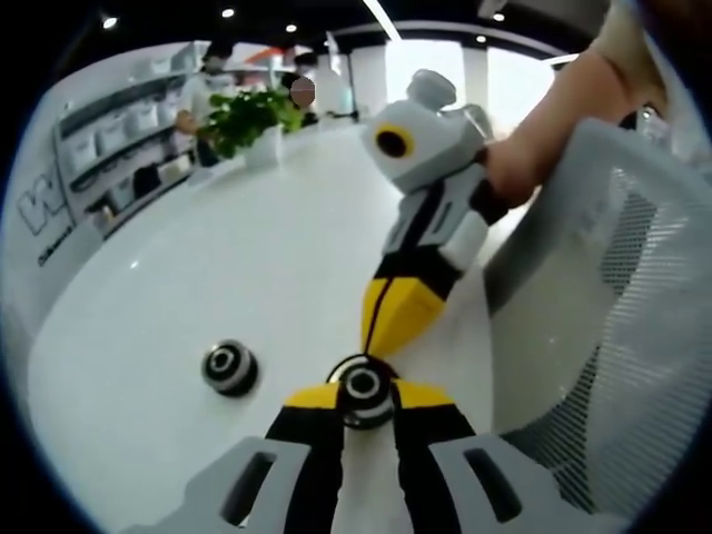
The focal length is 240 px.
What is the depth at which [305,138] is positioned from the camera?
1.081 meters

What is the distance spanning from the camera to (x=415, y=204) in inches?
6.65

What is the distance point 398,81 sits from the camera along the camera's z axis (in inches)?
142.02

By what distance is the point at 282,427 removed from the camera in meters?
0.065

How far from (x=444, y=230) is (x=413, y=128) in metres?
0.069

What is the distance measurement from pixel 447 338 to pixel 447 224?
87mm

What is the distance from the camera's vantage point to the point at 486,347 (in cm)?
15.3

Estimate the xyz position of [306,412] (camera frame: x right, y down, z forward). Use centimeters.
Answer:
(-2.1, 5.1, 7.5)

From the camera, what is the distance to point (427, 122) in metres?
0.121

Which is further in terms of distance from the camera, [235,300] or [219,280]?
[219,280]

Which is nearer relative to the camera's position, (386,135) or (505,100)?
(386,135)

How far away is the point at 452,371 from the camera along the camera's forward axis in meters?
0.143

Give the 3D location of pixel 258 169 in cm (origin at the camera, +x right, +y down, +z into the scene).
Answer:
(-33.0, -32.7, 64.4)

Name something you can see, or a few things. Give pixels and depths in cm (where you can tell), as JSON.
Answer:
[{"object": "small metal wheel", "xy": [364, 385], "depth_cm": 12.3}, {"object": "mesh chair", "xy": [601, 313]}]

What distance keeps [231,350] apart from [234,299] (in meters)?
0.082

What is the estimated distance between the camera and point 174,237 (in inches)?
14.12

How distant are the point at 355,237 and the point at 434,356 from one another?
0.169 metres

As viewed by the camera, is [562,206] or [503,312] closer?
[562,206]
